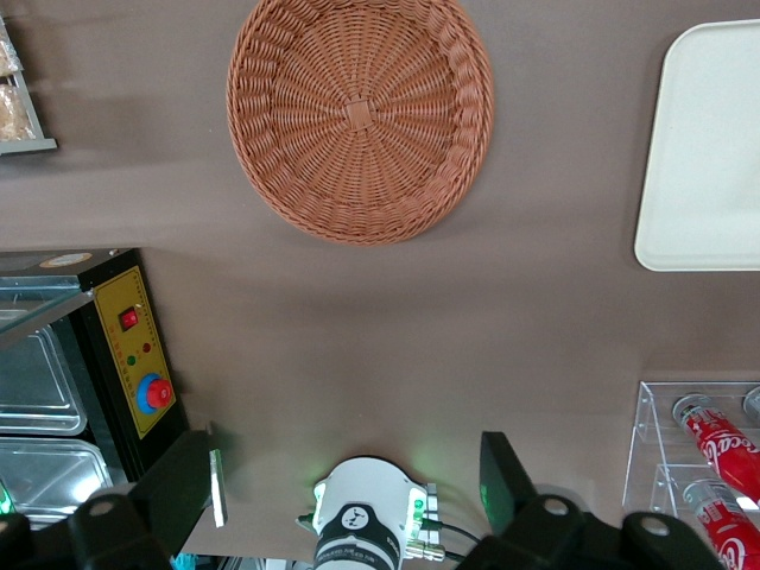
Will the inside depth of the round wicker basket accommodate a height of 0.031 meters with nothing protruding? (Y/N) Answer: Y
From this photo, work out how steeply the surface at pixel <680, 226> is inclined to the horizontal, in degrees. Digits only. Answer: 0
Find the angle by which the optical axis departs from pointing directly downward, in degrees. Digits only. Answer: 23
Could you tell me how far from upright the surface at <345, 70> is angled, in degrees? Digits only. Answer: 89
